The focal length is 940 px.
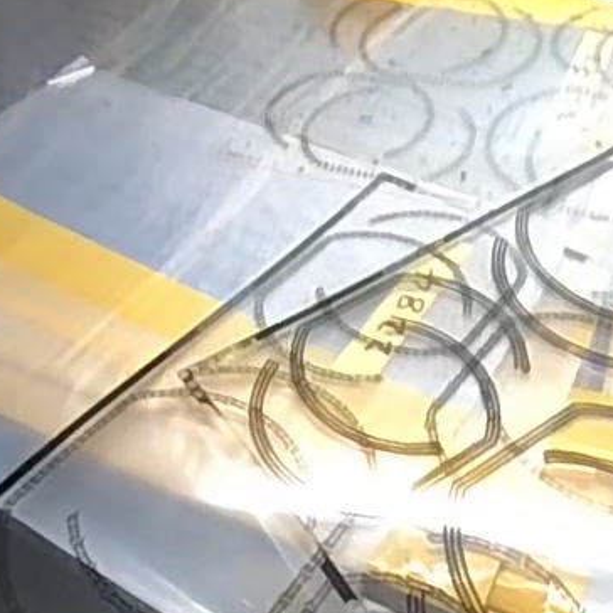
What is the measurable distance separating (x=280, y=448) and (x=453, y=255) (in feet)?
0.459

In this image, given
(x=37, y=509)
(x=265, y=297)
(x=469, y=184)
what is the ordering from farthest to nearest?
(x=469, y=184) > (x=265, y=297) > (x=37, y=509)

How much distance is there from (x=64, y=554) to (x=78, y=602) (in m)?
0.017

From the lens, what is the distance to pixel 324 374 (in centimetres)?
40.5

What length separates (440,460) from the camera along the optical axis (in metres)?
0.371

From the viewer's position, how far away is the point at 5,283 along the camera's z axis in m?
0.461

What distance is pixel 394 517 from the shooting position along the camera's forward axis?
35.4cm

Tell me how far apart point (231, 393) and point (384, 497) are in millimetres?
80

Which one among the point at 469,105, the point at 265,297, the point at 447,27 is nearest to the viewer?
the point at 265,297

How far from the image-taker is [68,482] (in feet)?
1.224

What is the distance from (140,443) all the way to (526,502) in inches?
6.03

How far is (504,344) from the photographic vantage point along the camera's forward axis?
1.352 feet

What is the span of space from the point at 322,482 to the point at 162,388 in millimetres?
84

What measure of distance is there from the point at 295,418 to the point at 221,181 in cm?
17.6

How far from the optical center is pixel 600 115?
528 mm

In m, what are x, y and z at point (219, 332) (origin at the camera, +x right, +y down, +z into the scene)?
(-0.039, 0.011, 0.426)

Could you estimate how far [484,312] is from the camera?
1.402 feet

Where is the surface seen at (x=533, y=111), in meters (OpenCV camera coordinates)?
(0.132, -0.114, 0.540)

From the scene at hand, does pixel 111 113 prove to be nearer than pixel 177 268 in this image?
No

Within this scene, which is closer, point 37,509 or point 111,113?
point 37,509

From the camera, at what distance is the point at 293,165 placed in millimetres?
520

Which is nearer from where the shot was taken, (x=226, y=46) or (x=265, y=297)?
(x=265, y=297)

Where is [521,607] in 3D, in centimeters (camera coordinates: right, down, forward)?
(7.6, 10.5, 33.9)
